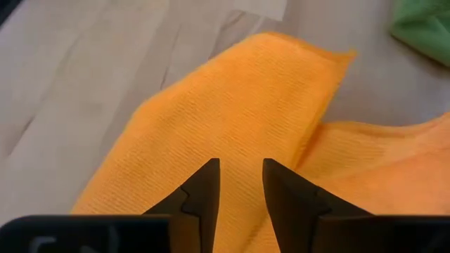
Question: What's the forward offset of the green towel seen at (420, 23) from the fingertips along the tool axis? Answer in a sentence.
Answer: Projected onto the approach axis, the distance from the fingertips to the green towel seen at (420, 23) comes to 113 millimetres.

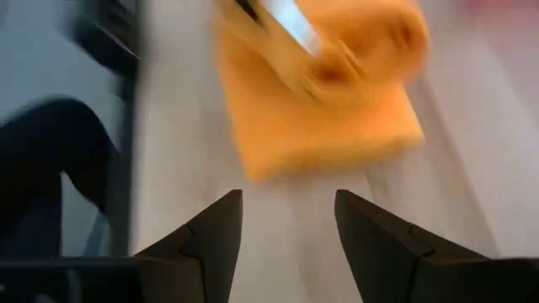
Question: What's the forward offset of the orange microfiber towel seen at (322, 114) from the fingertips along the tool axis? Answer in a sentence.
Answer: Projected onto the approach axis, the distance from the fingertips to the orange microfiber towel seen at (322, 114) comes to 30 millimetres.

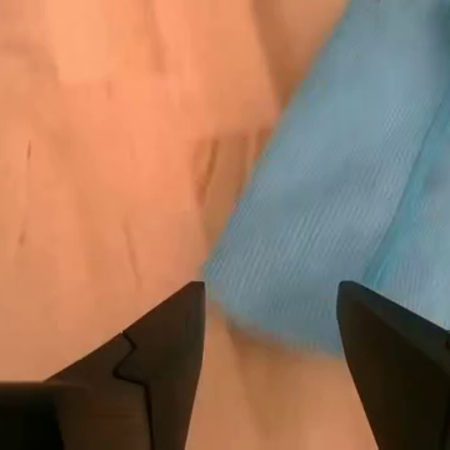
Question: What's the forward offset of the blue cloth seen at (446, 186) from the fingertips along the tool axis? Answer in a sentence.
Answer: Projected onto the approach axis, the distance from the fingertips to the blue cloth seen at (446, 186) comes to 90 millimetres.

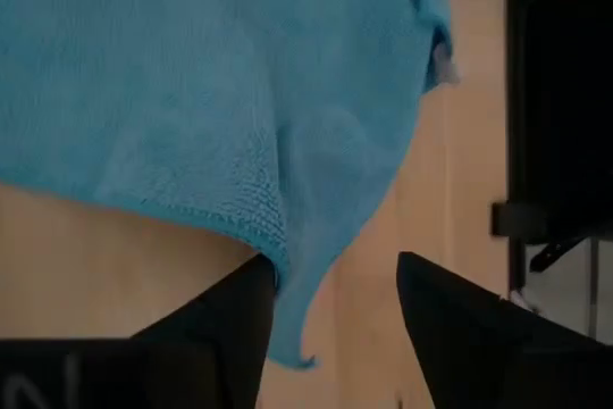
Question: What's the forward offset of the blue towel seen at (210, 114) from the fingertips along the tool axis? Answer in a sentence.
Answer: Projected onto the approach axis, the distance from the fingertips to the blue towel seen at (210, 114) comes to 49 millimetres.

